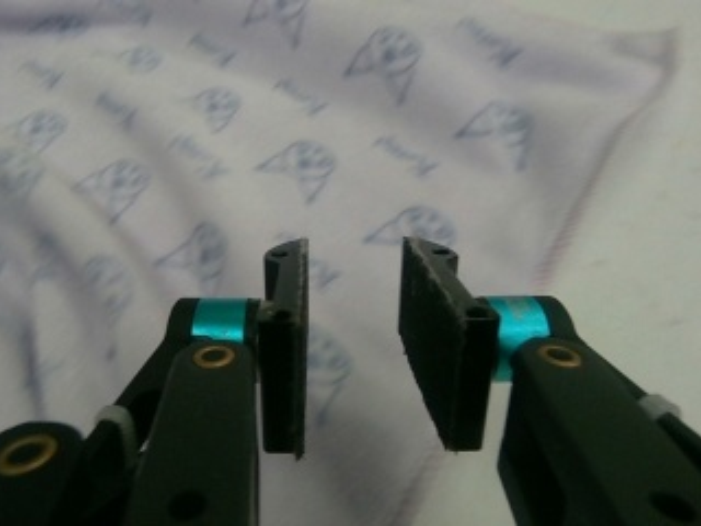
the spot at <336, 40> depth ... 23 centimeters
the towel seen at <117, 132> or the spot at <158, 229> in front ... The spot at <158, 229>
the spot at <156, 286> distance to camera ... 15 centimeters
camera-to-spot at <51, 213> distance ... 17 centimeters
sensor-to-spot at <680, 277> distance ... 16 centimeters
